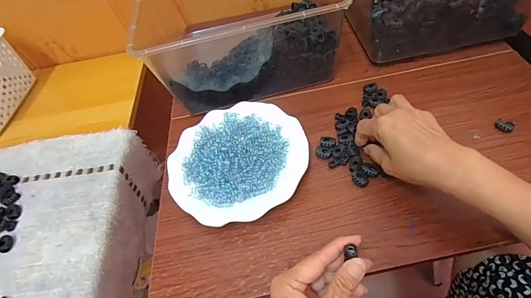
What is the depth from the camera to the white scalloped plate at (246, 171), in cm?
42.1
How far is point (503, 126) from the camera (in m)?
0.412
